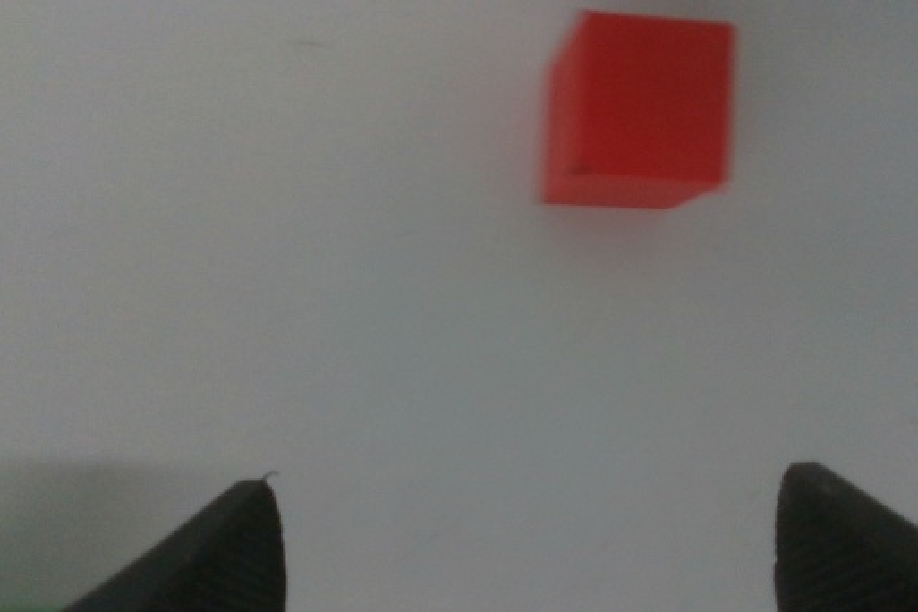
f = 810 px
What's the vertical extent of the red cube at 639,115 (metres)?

0.063

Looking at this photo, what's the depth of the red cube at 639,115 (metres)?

0.233

